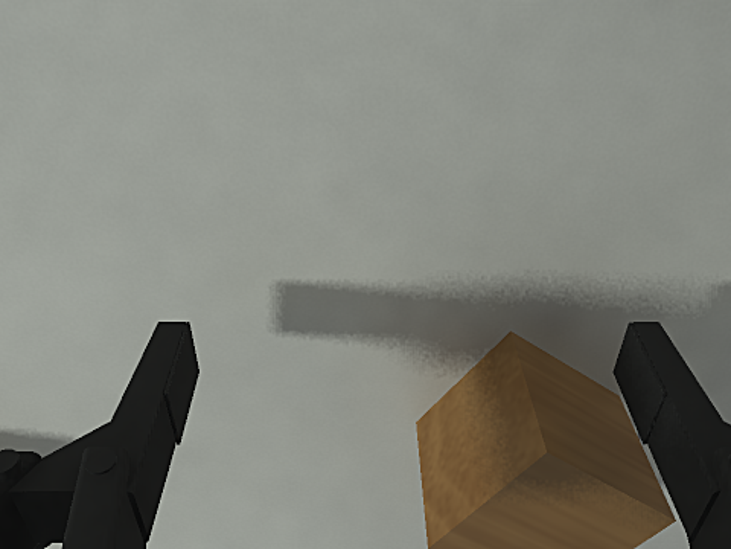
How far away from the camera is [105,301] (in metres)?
0.150

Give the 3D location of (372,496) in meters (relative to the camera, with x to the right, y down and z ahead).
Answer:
(0.002, 0.062, 0.188)

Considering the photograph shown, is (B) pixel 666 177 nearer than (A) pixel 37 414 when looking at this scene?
Yes

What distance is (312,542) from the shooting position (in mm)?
200

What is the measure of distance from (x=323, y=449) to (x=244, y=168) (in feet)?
0.269

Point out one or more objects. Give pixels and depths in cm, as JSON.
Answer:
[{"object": "cube", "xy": [535, 461], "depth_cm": 12.7}]

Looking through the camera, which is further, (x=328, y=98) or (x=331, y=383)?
(x=331, y=383)

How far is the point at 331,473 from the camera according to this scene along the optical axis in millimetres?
183

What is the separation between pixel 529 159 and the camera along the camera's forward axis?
0.433 ft

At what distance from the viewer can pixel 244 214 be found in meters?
0.138

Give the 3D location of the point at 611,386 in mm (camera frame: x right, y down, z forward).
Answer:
(61, 28, 166)

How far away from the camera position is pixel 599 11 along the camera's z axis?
117mm

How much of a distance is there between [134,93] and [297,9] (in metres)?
0.034

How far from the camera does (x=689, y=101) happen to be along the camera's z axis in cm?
12.6

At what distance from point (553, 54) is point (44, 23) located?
3.54 inches

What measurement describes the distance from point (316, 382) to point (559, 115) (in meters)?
0.084

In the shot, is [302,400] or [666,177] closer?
[666,177]

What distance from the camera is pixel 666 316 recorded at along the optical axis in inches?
6.06
